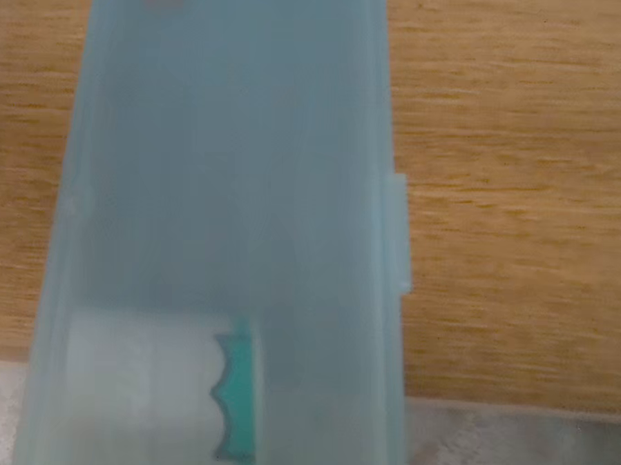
Give the pixel coordinates of the oak shelf. Return JSON.
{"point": [510, 165]}
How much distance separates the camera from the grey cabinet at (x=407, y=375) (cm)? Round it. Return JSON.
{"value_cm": null}
Give a pixel on a translucent round-ended teal case, and its distance along the optical axis in cm. Return JSON.
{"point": [231, 130], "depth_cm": 11}
Find the distance between the spot at (x=224, y=403) and the camera. Measure in cm. Round it. Return JSON.
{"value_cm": 9}
Measure how far the spot at (x=398, y=54) and the spot at (x=573, y=221) are from each other. Measure in cm. Round it. Return JSON.
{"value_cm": 6}
